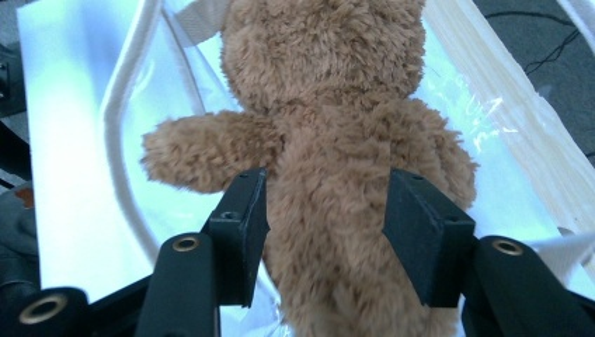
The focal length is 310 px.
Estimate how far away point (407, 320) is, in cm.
11.7
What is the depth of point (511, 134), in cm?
34.4
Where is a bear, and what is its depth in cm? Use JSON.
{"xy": [330, 106], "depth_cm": 15.9}
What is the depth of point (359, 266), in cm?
13.3
